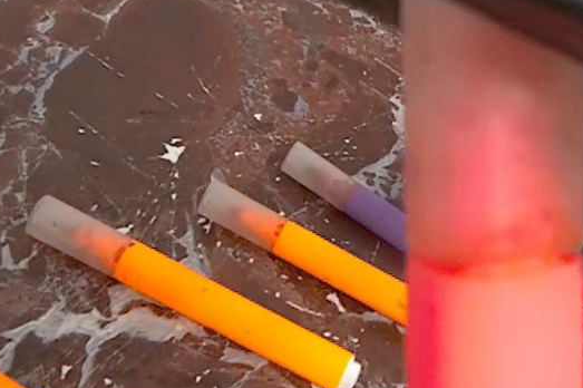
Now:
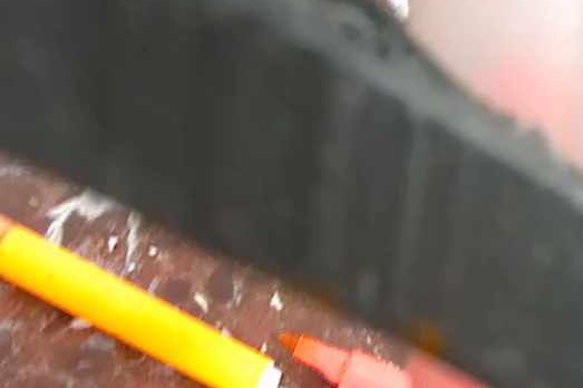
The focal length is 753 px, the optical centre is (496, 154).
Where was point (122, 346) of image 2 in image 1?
out of view
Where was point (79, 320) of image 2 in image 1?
out of view
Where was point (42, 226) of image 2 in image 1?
out of view
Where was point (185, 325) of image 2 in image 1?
out of view
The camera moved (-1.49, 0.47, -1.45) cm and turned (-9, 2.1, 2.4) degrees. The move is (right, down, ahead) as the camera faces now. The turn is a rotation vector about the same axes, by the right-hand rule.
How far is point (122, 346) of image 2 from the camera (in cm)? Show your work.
Match in image 1: out of view, so can't triangulate
Estimated depth ~ 25.4 cm
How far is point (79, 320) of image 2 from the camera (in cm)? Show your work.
Match in image 1: out of view, so can't triangulate
Estimated depth ~ 25.4 cm
